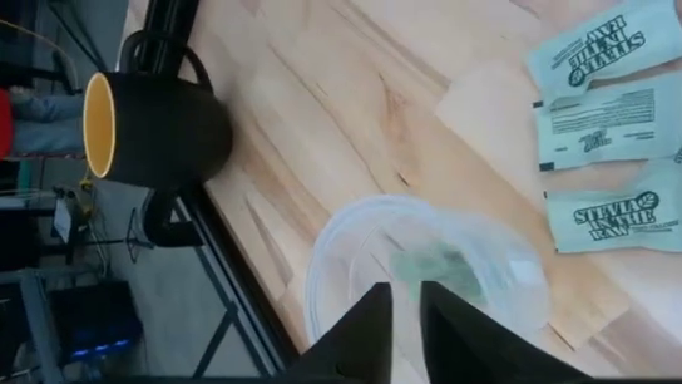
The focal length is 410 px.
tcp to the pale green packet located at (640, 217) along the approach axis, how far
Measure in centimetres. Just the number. 7.4
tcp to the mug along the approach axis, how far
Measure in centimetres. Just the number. 24.4
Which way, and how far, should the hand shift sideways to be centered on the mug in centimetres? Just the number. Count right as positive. -18.6
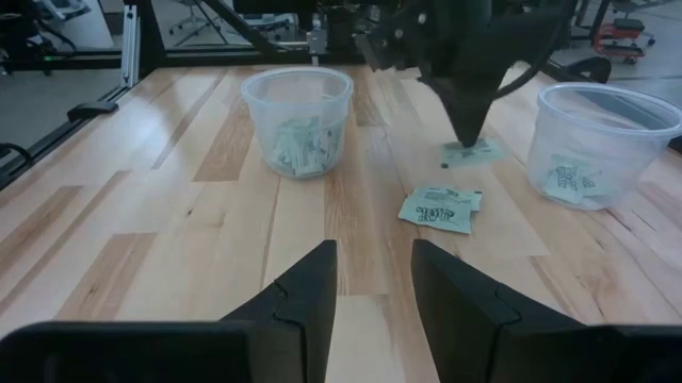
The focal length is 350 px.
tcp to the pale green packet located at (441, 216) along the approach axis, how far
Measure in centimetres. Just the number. 18.1
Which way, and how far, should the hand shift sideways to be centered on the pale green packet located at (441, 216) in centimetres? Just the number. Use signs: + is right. 7.6
